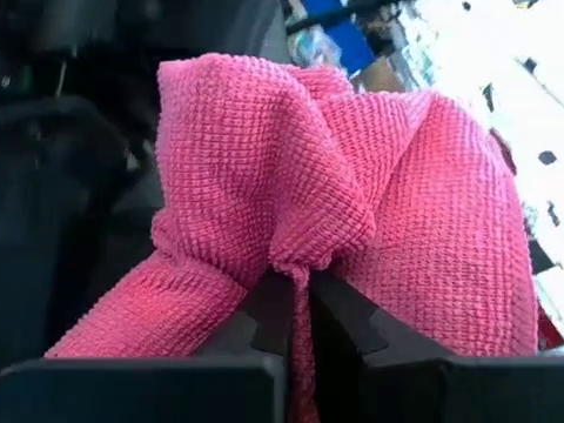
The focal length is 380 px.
Quick one: depth of the bright pink microfiber cloth near 358,212?
a) 91mm
b) 170mm
c) 49mm
a)
How far does point 129,105 lie from the point of view of this shot?
a) 144mm
b) 491mm
c) 908mm
d) 266mm
a)
Which has the lower depth value, point 324,331 or point 422,159?
a) point 422,159
b) point 324,331
b)
The bright pink microfiber cloth near 358,212 is how far from point 229,200?
32mm.
Point 355,256 is how far from point 114,336?
a) 42mm
b) 60mm
c) 124mm
d) 86mm
b)
